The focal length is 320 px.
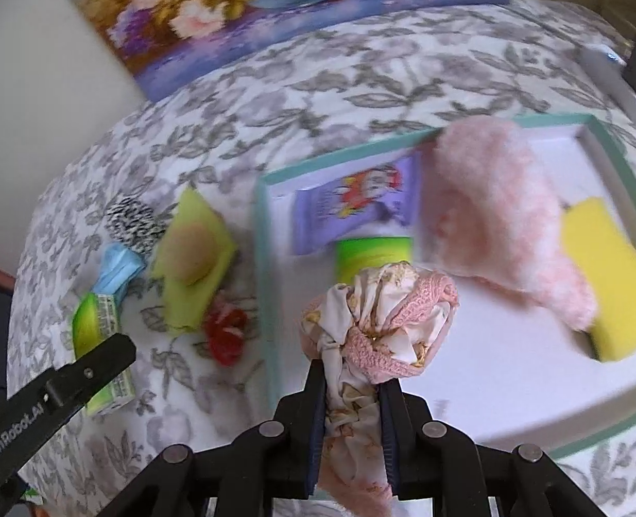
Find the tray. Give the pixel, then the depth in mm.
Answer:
(514, 386), 160 mm

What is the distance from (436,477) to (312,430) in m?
0.035

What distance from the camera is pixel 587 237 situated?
14.4cm

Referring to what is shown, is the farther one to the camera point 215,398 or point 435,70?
point 435,70

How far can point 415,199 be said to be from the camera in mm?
198

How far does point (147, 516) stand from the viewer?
0.152 feet

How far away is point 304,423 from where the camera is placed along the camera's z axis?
3.11 inches

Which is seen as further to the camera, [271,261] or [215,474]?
[271,261]

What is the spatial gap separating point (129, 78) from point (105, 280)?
42.1 cm

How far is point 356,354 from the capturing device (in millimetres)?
98

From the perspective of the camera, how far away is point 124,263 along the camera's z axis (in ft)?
0.959

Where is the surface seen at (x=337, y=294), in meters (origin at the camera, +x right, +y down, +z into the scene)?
(0.007, 0.012, 0.110)

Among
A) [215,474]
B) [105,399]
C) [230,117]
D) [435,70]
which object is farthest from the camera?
[230,117]

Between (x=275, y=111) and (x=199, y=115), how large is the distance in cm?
13.4

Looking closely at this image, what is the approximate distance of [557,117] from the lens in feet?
0.609

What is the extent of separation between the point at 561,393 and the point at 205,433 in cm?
26.9

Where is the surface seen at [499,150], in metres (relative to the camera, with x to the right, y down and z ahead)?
(0.096, -0.061, 0.144)

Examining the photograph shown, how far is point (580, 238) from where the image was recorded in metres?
0.146
